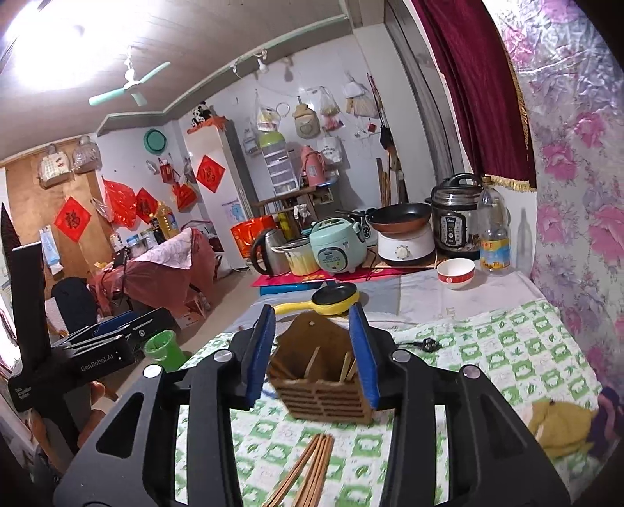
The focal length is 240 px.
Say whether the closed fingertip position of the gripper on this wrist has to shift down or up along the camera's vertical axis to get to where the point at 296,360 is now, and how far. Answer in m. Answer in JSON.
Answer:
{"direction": "down", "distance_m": 0.146}

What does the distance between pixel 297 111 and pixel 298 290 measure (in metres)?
1.968

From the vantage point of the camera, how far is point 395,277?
31.96 inches

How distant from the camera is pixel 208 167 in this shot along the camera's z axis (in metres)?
2.348

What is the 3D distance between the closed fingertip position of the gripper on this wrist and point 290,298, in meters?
0.816

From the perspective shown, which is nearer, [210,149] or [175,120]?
[210,149]

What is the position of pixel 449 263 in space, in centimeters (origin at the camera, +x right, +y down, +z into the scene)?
(42.1, 4.4, 64.9)

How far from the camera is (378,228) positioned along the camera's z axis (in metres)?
0.825

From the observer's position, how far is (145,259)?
1384mm

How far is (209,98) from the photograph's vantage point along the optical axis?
234.7 cm

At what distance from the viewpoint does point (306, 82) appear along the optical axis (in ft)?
6.713

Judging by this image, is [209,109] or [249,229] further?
[209,109]

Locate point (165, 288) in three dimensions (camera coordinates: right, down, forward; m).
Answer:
(-1.079, 0.283, 1.512)

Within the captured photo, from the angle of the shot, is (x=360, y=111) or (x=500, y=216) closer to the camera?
(x=500, y=216)

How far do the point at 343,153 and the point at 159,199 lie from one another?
224.1 centimetres

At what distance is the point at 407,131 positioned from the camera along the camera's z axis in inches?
72.86

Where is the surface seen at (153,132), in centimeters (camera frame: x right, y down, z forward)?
(-207.5, -152.6, 235.3)

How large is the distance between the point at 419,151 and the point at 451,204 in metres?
1.463

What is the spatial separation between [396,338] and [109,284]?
170.5 cm

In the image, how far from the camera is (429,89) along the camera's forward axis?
1660 mm

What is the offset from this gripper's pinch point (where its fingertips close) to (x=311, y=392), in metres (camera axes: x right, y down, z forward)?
(-0.002, 0.174, 0.179)

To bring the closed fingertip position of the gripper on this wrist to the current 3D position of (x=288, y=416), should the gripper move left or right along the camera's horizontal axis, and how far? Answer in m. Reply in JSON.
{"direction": "left", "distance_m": 0.044}

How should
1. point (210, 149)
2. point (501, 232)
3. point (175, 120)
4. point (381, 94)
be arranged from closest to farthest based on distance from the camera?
point (501, 232)
point (381, 94)
point (210, 149)
point (175, 120)

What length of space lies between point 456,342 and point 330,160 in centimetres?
209.8

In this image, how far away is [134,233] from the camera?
210.5 cm

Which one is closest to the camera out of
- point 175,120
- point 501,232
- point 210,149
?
point 501,232

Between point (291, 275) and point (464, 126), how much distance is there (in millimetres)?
1023
